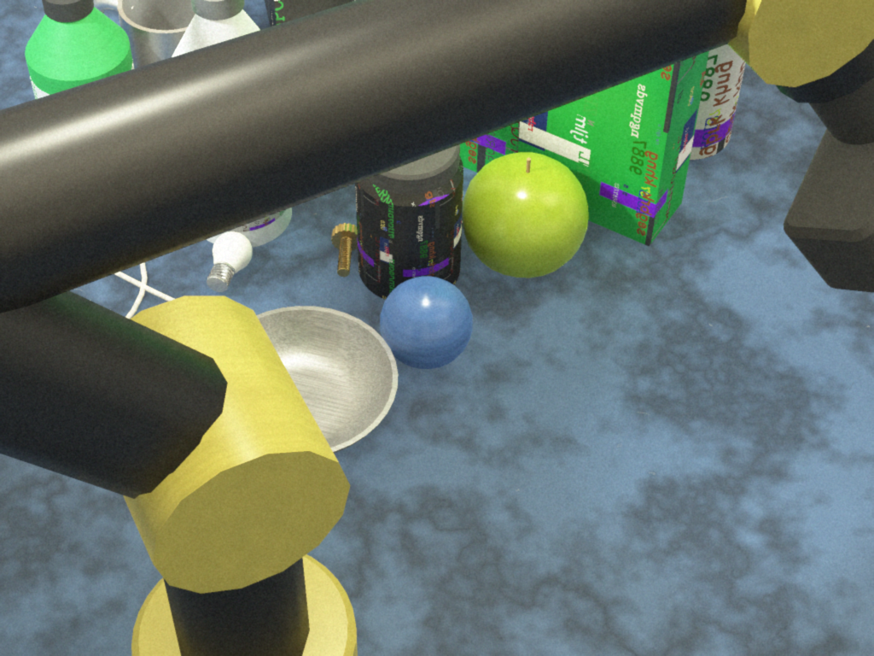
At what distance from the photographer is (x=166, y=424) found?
1.856 ft

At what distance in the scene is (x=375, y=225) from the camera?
89.0 cm

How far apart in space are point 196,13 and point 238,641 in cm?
36.5

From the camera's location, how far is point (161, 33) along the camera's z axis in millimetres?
961

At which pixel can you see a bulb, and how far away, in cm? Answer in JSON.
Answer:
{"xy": [228, 260], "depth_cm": 93.5}

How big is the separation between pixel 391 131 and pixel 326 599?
0.961 ft

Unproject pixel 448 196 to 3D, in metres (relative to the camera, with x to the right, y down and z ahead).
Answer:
(0.007, -0.076, 0.876)

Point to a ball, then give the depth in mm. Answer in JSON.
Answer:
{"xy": [426, 322], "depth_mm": 864}

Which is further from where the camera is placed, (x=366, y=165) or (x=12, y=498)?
(x=12, y=498)

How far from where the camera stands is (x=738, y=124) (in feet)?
3.461

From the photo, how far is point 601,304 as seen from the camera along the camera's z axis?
0.940 metres

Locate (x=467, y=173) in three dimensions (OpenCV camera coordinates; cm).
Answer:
(2.0, -10.3, 101.8)

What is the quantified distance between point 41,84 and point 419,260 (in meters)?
0.259

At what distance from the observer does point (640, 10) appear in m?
0.604

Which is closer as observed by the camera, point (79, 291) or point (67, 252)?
point (67, 252)

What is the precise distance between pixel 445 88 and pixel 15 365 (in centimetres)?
18.3

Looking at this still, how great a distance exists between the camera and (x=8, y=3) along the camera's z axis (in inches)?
44.78

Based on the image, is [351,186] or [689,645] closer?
[689,645]

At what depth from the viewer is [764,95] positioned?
1076 millimetres
